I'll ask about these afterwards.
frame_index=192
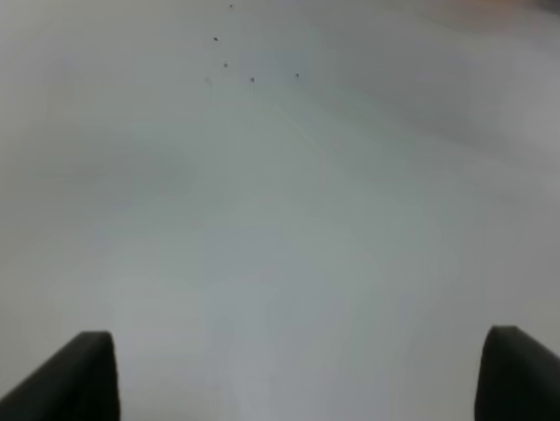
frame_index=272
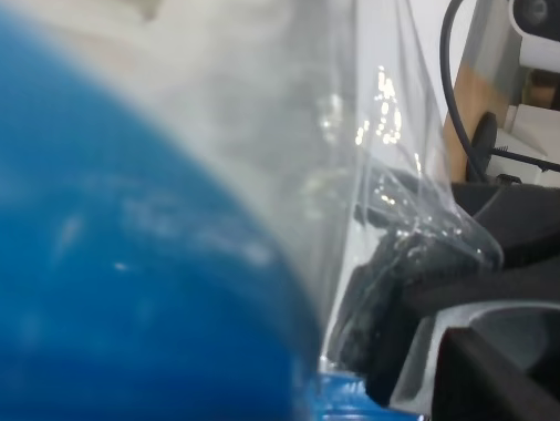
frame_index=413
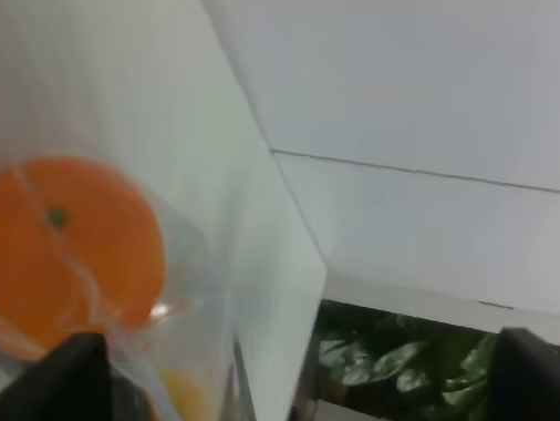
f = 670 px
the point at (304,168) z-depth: 60.1 centimeters
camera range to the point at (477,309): 99.7 centimeters
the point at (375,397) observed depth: 197.6 centimeters
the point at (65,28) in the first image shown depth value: 51.8 centimeters
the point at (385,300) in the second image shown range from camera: 13.2 centimeters
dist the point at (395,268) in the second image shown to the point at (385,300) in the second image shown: 0.7 centimeters
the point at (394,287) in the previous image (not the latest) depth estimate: 13.3 centimeters
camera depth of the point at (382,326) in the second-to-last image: 13.2 centimeters
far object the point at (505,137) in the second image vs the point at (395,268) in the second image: The point at (505,137) in the second image
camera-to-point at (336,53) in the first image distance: 51.9 centimeters
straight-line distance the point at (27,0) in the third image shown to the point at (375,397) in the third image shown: 190.8 centimeters
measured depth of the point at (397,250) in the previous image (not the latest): 13.3 centimeters
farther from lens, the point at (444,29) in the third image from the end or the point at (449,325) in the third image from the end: The point at (444,29) in the third image from the end
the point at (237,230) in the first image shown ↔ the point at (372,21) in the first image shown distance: 22.1 centimeters
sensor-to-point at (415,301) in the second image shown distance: 12.6 centimeters
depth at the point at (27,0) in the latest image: 20.3 centimeters
